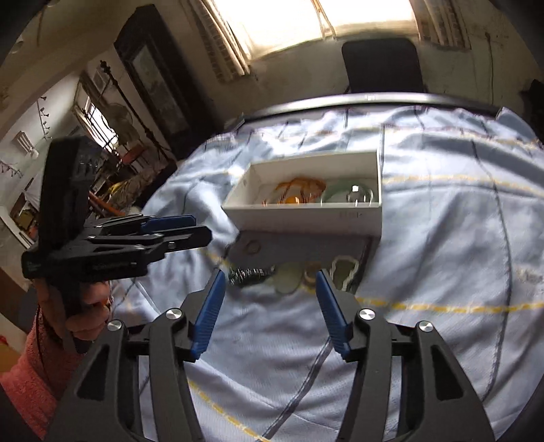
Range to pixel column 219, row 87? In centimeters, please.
133.2 cm

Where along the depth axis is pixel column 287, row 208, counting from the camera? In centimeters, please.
21.0 cm

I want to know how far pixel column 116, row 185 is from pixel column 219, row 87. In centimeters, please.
215.2 cm

